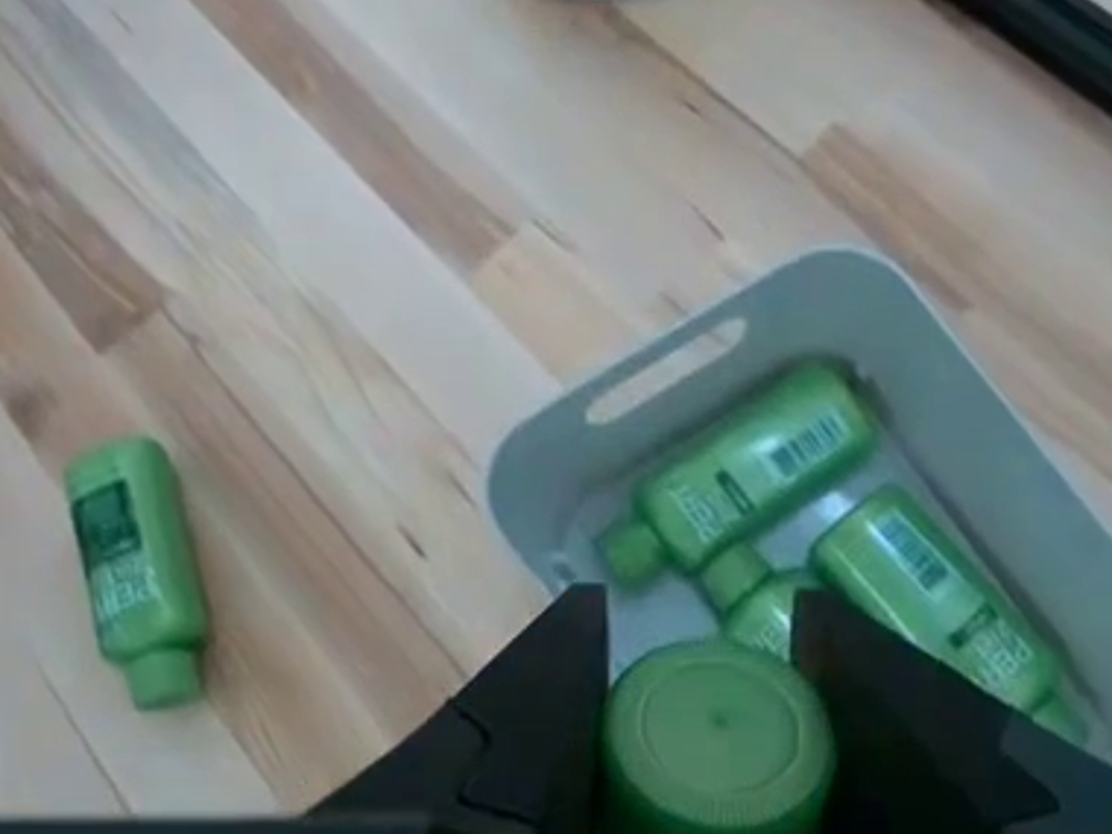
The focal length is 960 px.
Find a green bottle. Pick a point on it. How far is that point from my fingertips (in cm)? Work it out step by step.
Where the fingertips would meet: pixel (709, 631), depth ≈ 10.9 cm
Green bottle: pixel (121, 478), depth ≈ 35.0 cm
Ahead = object depth - fingertip depth = 35.0 - 10.9 = 24.1 cm
Right of the fingertips ≈ -19.3 cm
Down from the fingertips ≈ -1.5 cm
Distance = √(ahead² + right² + down²) = √(24.1² + (-19.3)² + (-1.5)²) = 30.9 cm
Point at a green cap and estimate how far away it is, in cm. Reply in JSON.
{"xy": [165, 671], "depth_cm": 33.3}
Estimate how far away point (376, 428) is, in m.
0.37
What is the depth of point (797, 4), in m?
0.40
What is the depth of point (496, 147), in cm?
40.2
